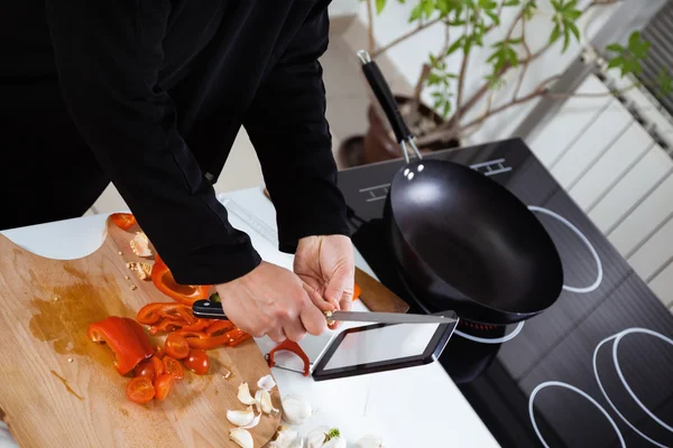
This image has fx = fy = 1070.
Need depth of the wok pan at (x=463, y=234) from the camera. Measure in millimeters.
1599 mm
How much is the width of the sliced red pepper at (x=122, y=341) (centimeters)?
5.7 cm
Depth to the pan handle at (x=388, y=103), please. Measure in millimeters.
1576 mm
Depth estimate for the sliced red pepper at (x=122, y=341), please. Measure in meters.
1.241 m
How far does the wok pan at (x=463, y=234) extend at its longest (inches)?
18.3 in
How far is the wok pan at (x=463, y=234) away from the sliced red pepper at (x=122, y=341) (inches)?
22.8 in
